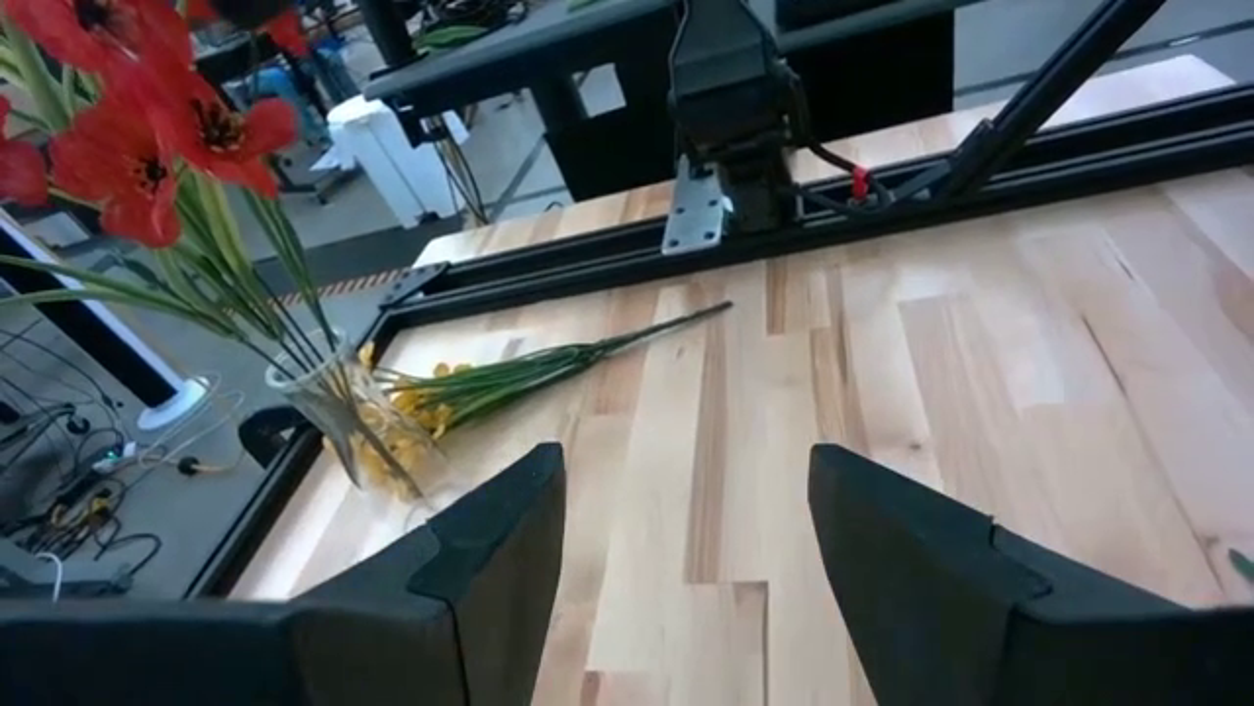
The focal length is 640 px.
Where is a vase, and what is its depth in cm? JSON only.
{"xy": [385, 448], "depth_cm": 36.6}
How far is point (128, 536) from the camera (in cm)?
197.7
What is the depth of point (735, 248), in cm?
50.8
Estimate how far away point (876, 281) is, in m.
0.445
